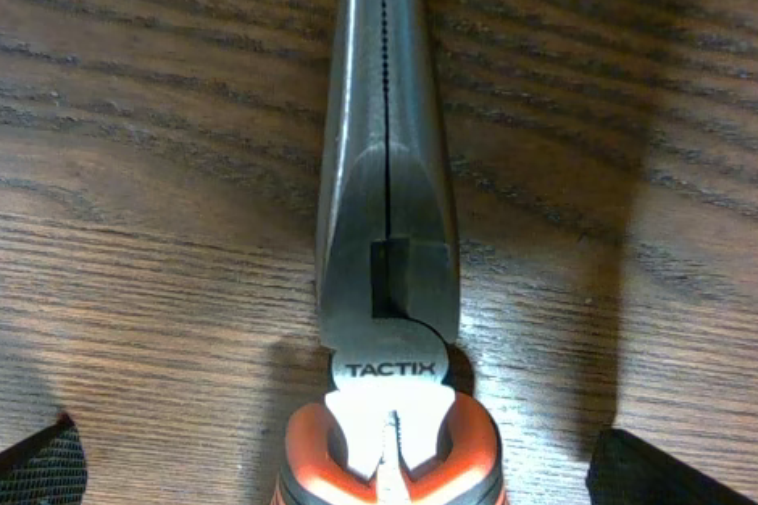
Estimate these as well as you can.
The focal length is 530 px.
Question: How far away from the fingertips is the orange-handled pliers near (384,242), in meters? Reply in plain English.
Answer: The orange-handled pliers near (384,242) is located 0.049 m from the end effector's fingertips.

